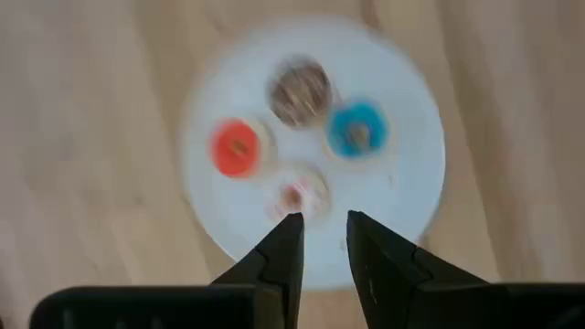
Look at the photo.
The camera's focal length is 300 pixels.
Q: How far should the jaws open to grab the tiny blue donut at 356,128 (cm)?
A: approximately 4.3 centimeters
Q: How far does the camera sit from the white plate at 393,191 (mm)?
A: approximately 213 millimeters
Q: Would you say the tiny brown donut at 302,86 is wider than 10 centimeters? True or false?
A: false
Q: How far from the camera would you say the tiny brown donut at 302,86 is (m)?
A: approximately 0.213 meters
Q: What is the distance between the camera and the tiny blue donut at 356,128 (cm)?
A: approximately 21.1 centimeters
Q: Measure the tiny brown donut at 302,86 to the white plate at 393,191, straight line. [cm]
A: approximately 10.0 centimeters
